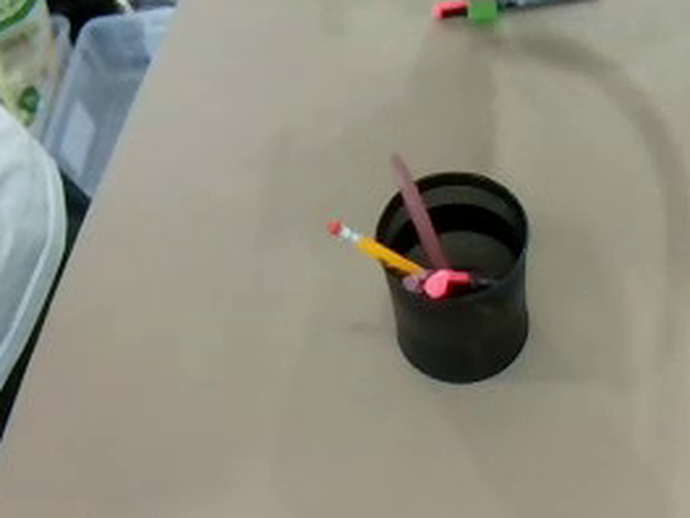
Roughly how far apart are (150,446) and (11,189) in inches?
11.88

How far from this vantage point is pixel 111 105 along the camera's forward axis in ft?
6.765

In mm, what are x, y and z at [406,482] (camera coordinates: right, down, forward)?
(35, 129, 536)

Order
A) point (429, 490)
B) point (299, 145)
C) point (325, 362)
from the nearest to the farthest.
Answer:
point (429, 490)
point (325, 362)
point (299, 145)

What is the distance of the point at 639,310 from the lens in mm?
571

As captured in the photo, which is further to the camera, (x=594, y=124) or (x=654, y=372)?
(x=594, y=124)

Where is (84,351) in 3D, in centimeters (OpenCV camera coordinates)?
(-17.6, 6.1, 62.3)

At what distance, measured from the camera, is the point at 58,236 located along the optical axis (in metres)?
0.825

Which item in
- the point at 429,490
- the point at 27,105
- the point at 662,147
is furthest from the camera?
the point at 27,105

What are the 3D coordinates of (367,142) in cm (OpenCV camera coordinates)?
(1.6, -8.4, 68.0)

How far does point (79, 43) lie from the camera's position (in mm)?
2007

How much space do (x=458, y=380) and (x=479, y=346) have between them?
0.042 meters

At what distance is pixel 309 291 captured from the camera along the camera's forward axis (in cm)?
61.8

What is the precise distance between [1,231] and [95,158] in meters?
1.282

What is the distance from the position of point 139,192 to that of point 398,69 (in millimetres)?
215

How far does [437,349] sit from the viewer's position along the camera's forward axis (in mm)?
535

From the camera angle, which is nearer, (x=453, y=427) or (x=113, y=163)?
(x=453, y=427)

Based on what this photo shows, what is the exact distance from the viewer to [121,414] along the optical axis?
59.2cm

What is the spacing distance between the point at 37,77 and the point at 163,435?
1.519 metres

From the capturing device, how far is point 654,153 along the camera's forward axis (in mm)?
634

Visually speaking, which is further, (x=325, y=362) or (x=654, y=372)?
(x=325, y=362)

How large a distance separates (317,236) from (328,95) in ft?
0.424

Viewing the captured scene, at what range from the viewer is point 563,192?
628 mm
